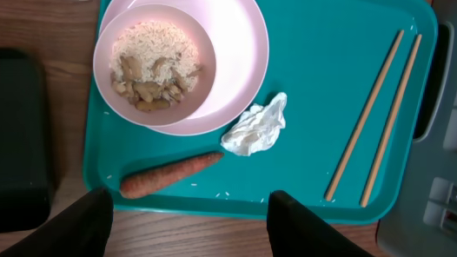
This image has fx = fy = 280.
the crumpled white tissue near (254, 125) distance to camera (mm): 334
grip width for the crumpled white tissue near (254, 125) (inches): 2.0
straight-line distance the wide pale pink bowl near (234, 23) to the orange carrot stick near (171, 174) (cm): 18.9
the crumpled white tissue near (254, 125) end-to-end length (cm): 9.1
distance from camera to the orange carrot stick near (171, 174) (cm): 32.7
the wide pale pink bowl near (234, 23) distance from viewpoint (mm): 321
